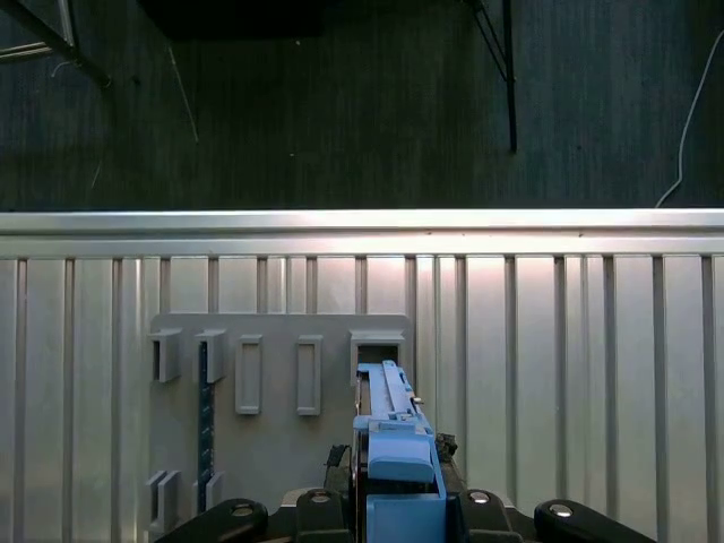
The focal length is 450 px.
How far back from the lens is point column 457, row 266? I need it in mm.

approx. 359 millimetres

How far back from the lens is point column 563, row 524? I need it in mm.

approx. 98 millimetres

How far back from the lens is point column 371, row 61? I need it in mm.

approx. 1194 millimetres

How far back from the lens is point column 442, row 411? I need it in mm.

approx. 352 millimetres

